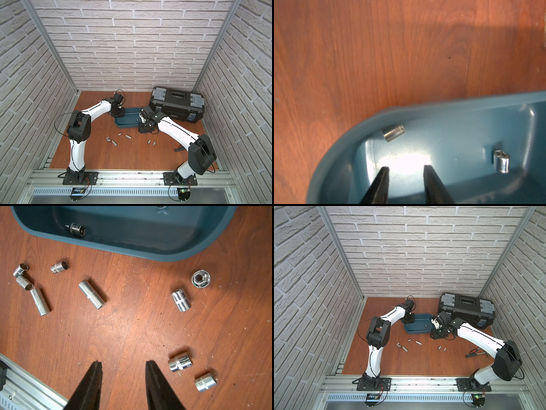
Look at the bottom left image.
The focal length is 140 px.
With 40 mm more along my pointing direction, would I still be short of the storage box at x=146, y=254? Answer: Yes
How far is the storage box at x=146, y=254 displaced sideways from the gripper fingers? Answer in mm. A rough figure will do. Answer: Right by 18 mm
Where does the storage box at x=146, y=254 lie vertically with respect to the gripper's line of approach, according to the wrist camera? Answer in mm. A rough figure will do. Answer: Up by 61 mm
